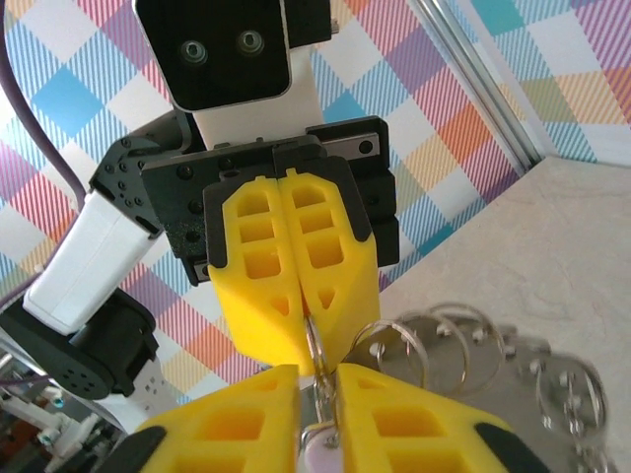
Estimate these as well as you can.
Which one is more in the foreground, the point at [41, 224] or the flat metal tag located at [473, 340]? The flat metal tag located at [473, 340]
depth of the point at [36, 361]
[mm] 366 mm
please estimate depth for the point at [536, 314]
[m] 0.491 m
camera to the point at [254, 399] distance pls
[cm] 7.3 cm
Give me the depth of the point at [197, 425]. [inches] 2.6 in
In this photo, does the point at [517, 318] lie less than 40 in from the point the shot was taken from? Yes
